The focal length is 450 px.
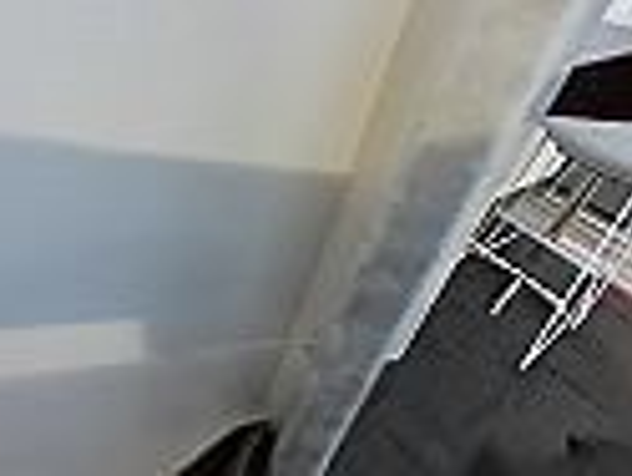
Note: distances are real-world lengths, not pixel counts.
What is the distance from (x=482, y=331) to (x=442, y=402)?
1.500ft

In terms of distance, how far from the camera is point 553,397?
155.1cm

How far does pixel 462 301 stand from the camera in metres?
1.898

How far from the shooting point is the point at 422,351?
158.3 cm

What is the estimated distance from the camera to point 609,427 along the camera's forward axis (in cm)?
148.3

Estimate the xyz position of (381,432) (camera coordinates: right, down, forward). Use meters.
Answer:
(0.187, 0.554, 1.268)

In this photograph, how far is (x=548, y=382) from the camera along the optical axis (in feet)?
5.276

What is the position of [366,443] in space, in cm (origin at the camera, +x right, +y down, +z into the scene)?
(14.0, 56.5, 123.0)

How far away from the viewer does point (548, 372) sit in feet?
5.436

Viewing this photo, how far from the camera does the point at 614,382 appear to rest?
1696 mm

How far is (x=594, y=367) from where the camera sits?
68.69 inches

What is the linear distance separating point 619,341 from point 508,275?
0.539m
